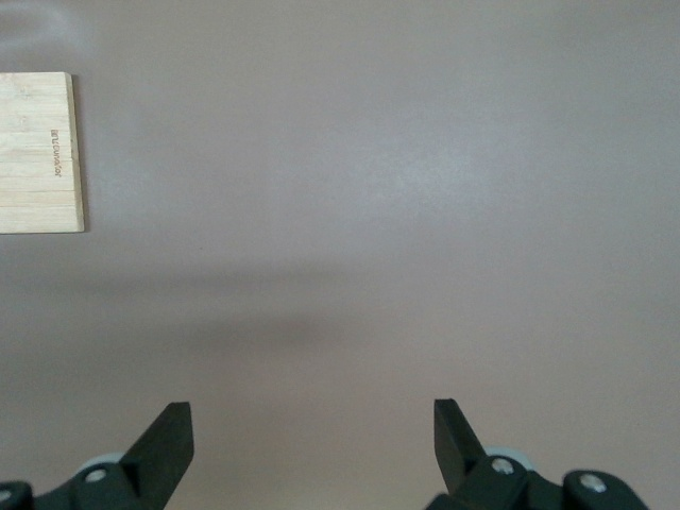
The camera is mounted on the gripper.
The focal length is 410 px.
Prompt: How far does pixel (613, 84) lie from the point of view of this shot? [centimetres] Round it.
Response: 59

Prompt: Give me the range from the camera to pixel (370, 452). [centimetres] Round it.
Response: 67

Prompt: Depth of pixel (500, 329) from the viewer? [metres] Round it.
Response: 0.64

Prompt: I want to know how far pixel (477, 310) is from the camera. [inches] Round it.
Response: 25

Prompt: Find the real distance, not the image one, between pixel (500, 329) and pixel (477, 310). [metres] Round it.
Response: 0.05

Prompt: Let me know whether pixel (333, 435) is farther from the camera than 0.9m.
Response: No

